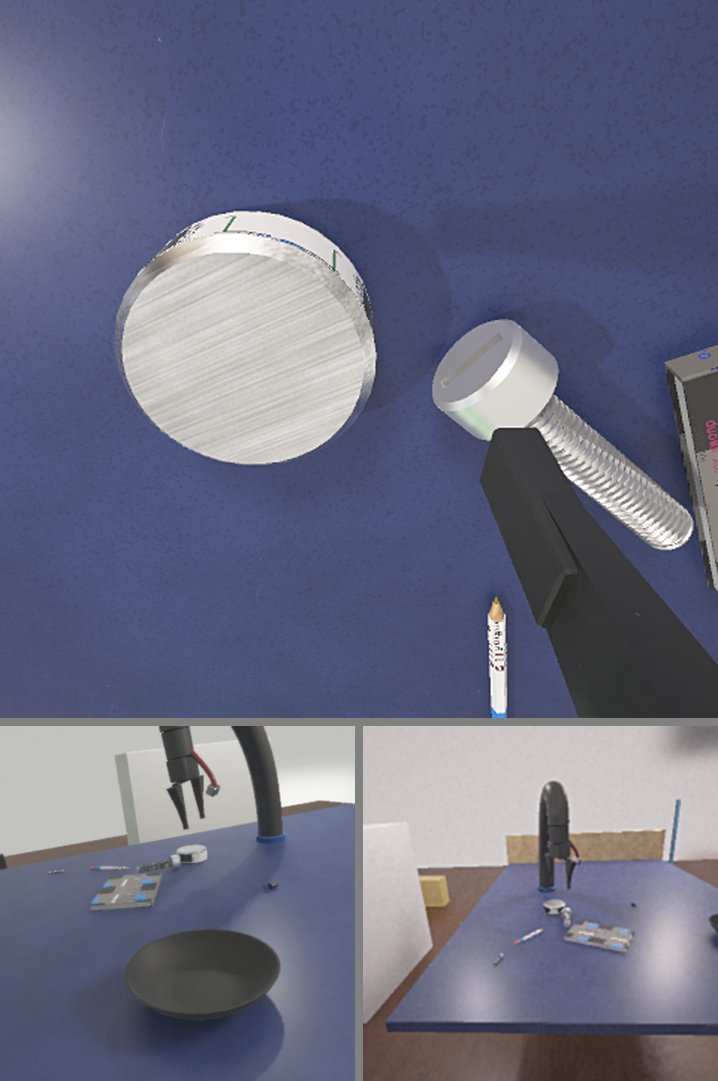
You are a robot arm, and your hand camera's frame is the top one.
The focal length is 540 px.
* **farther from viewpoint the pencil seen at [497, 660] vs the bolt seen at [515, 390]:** The pencil.
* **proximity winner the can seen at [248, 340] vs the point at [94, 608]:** The can seen at [248, 340].
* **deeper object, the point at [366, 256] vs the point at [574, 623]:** The point at [366, 256].
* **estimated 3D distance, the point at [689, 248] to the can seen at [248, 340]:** 15cm.
